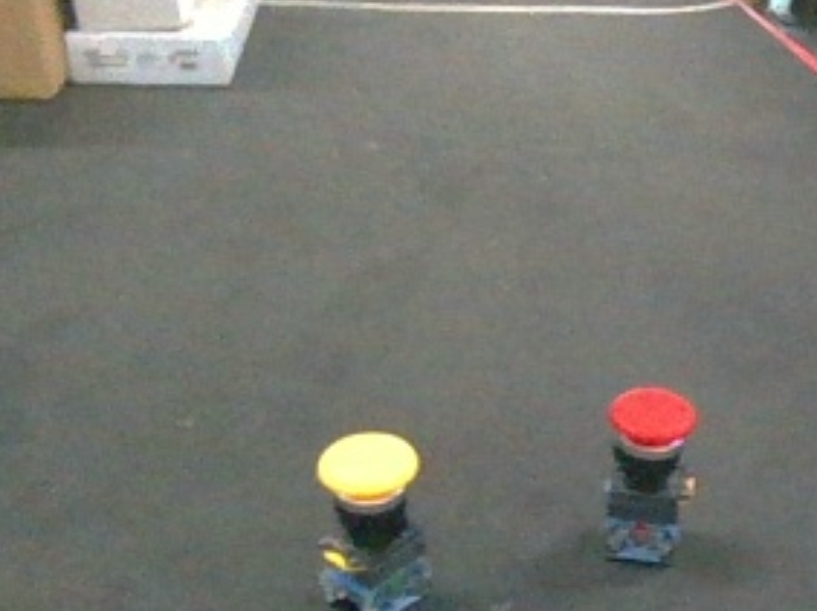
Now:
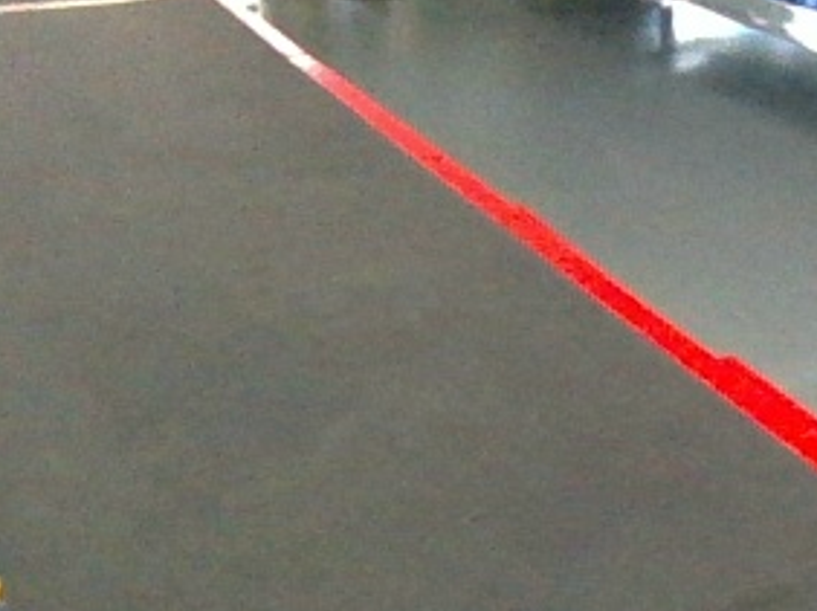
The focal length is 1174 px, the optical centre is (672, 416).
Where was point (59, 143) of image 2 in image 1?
[641, 128]
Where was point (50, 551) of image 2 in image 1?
[698, 468]
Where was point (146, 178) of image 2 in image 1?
[716, 167]
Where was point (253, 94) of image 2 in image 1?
[796, 103]
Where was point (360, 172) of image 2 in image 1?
out of view
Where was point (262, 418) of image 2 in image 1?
out of view
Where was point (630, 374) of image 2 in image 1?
out of view
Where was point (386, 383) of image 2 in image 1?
out of view
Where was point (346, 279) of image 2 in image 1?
out of view
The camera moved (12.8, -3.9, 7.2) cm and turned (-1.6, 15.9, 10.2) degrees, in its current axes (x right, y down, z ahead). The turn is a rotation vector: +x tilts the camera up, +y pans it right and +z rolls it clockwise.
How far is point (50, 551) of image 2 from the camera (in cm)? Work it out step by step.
Match in image 1: (698, 468)
Lens distortion: small
Without the rotation = (698, 468) rotated by (1.6, -15.9, -10.2) degrees = (374, 460)
Shift in x = 374 - 50 = 324 px
Pixels from centre = 374 - 672 = -298 px
Depth = (focal length * move right - pixels from centre * move ahead) / shift = (1174 * 12.8 - (-298) * 7.2) / 324 = (15027.2 - (-2145.6)) / 324 = 17172.8 / 324 = 53.0 cm
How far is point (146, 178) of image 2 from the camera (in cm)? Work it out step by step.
Match in image 1: (716, 167)
Lens distortion: small
Without the rotation = (716, 167) rotated by (1.6, -15.9, -10.2) degrees = (335, 149)
Shift in x = 335 - 146 = 189 px
Pixels from centre = 335 - 672 = -337 px
Depth = (focal length * move right - pixels from centre * move ahead) / shift = (1174 * 12.8 - (-337) * 7.2) / 189 = (15027.2 - (-2426.4)) / 189 = 17453.6 / 189 = 92.3 cm
